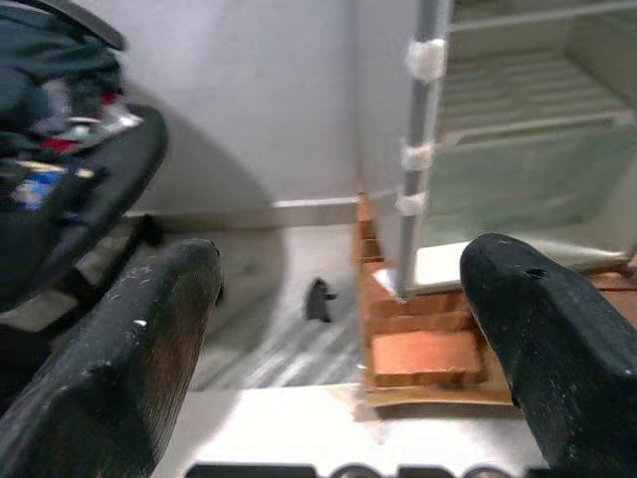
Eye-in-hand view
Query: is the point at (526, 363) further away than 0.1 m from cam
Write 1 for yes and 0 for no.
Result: 0
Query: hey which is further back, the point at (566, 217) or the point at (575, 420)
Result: point at (566, 217)
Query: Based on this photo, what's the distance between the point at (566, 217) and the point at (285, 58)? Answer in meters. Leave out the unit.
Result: 0.658
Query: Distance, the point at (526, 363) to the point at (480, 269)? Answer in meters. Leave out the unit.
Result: 0.023
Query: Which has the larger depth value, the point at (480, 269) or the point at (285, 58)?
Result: point at (285, 58)
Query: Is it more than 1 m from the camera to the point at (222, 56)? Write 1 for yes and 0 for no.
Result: 0
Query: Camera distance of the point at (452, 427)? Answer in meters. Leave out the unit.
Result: 0.766
